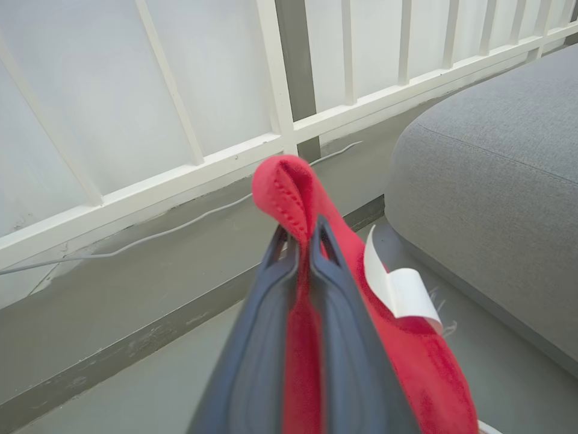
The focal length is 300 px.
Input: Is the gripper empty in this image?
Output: No
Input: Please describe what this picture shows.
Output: A gripper holds a piece of red fabric with a white tag, with a white railing behind it and a grey upholstered piece of furniture to the right.
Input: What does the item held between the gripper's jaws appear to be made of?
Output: Red fabric
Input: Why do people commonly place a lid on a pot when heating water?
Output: A lid traps heat, so the water boils faster and less energy is used.
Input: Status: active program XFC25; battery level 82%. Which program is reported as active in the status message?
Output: XFC25
Input: How far back from the lens is the spot at [276, 74]? [millimeters] No need to be exact. Digits only.
Output: 583
